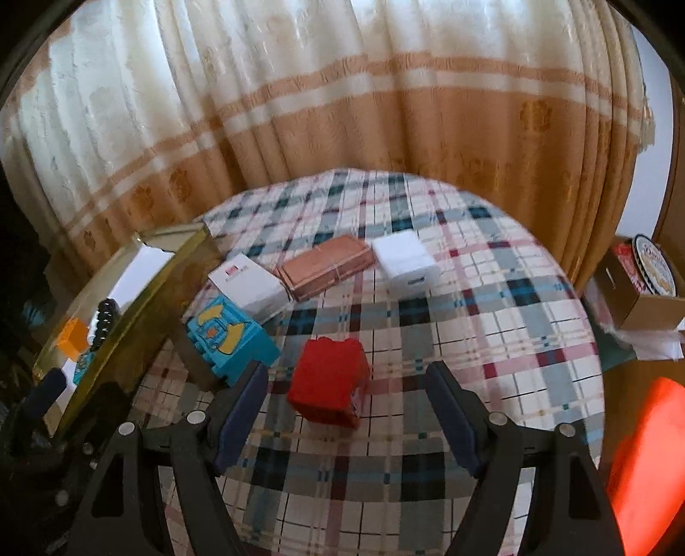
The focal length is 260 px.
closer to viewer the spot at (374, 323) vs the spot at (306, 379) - the spot at (306, 379)
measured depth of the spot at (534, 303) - 0.144 metres
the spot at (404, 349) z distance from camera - 0.155 metres
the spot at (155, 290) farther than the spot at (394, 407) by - 0.066 metres
